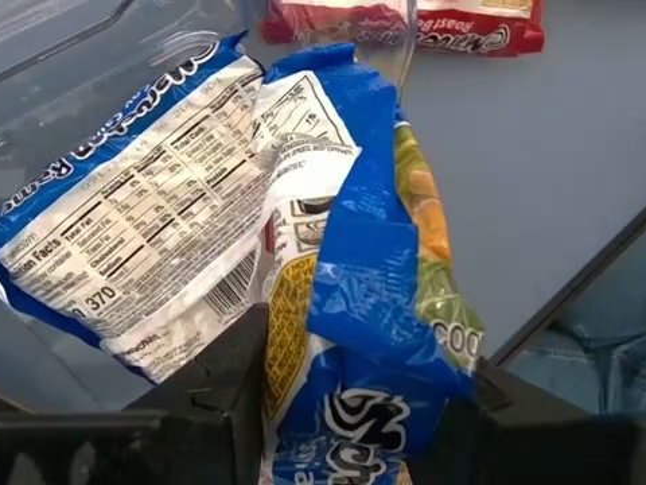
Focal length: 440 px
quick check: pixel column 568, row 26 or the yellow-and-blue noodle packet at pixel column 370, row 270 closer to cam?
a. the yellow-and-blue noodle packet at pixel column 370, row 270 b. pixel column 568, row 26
a.
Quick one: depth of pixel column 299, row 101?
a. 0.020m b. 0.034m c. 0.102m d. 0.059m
c.
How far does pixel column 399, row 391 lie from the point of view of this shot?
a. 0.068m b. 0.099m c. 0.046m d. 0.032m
a.
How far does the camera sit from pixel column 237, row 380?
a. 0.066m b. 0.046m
a.
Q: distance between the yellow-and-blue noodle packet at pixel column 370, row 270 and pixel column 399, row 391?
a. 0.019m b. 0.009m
a.
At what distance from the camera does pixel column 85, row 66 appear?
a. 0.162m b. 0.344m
a.
